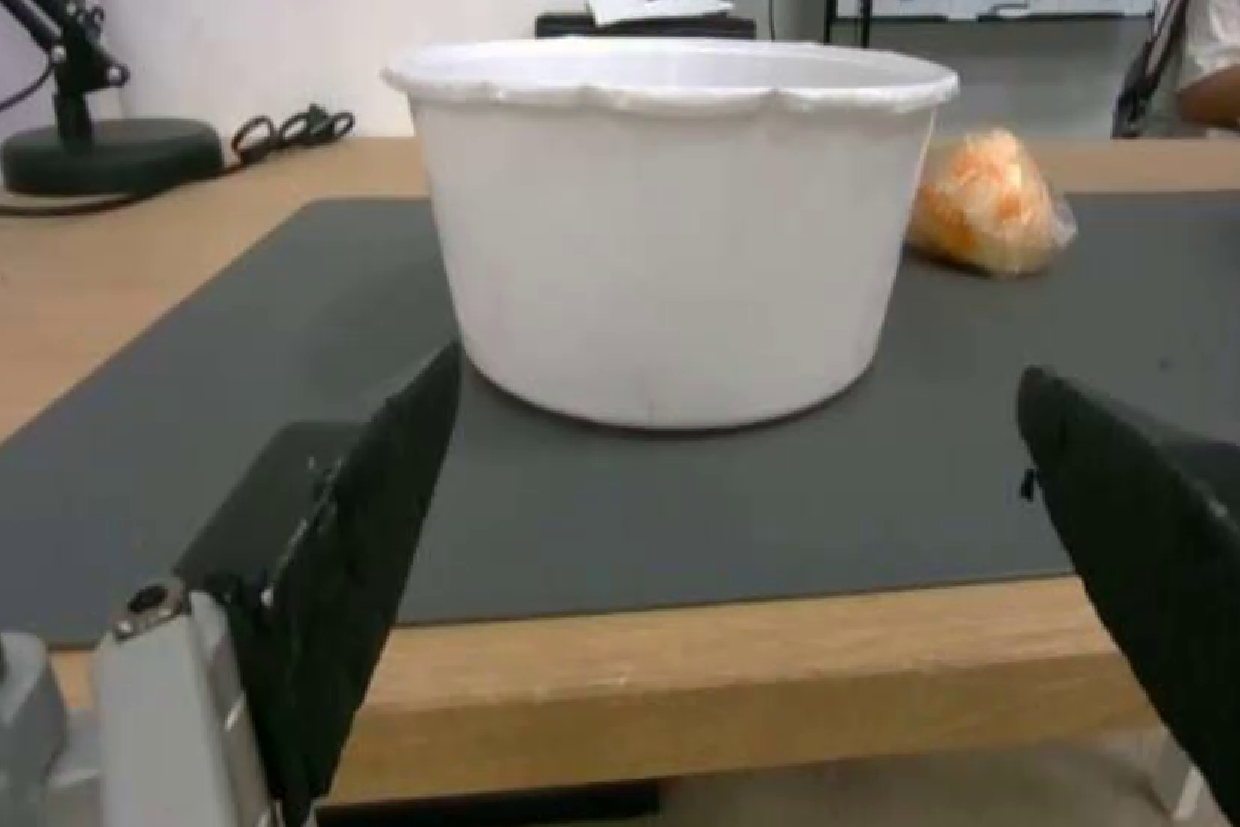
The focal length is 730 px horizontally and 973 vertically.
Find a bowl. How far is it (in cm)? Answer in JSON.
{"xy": [666, 222], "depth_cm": 23.4}
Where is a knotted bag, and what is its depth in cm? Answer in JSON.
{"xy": [991, 203], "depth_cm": 40.6}
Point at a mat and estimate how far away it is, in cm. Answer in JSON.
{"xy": [190, 386], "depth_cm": 29.6}
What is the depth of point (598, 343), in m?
0.257
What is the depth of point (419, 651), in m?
0.185
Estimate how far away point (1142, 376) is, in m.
0.327
